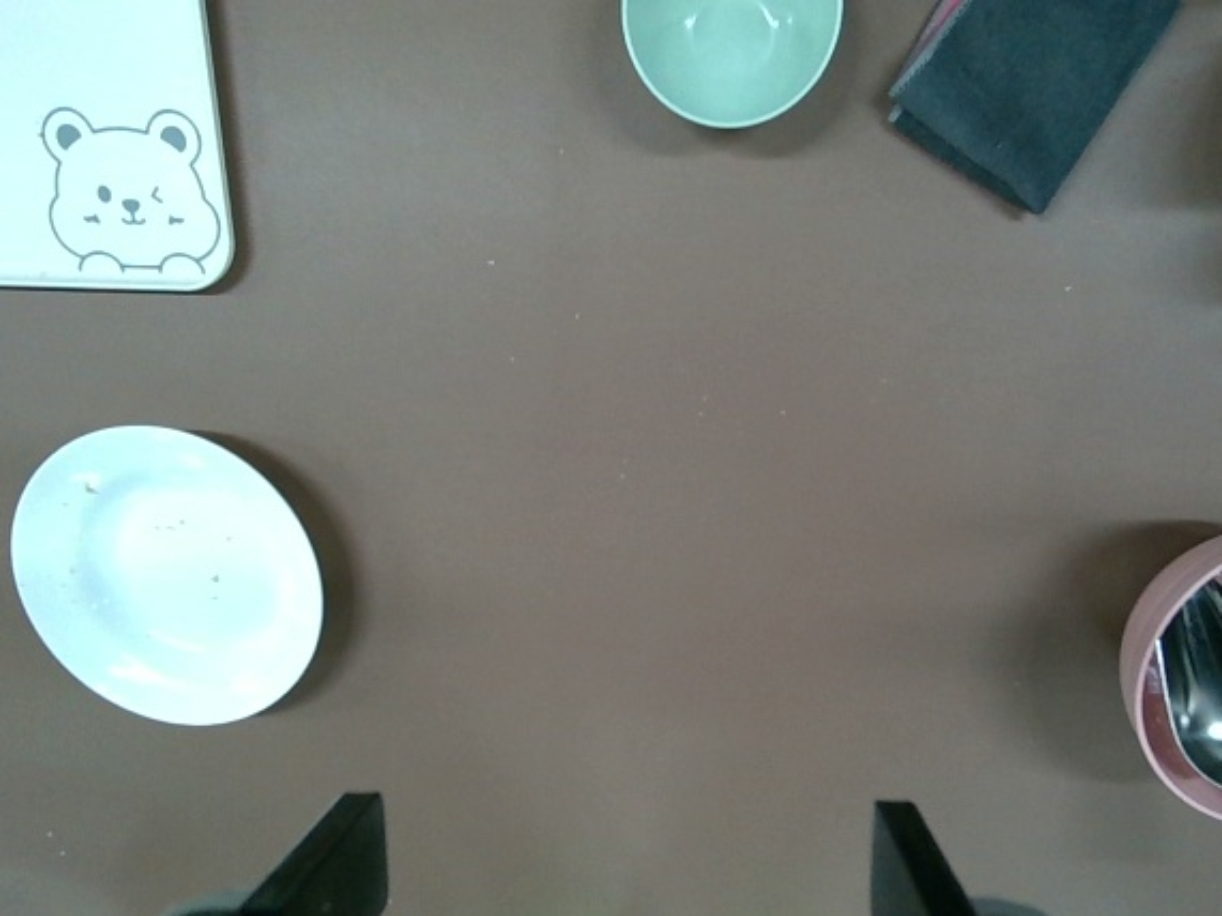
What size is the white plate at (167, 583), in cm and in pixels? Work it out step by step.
Actual size ~ 22.5 cm
Edge pixels: (49, 458), (283, 692)
Size in the image = sqrt((283 - 49)**2 + (692 - 458)**2) = 331 px
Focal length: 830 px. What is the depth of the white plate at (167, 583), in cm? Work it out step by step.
Depth = focal length * actual size / size in the image = 830 * 22.5 / 331 = 56.4 cm
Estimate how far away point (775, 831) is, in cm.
64.6
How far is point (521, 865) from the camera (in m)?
0.668
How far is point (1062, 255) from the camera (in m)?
0.524
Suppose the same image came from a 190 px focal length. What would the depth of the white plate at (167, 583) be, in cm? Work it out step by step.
Depth = focal length * actual size / size in the image = 190 * 22.5 / 331 = 12.9 cm
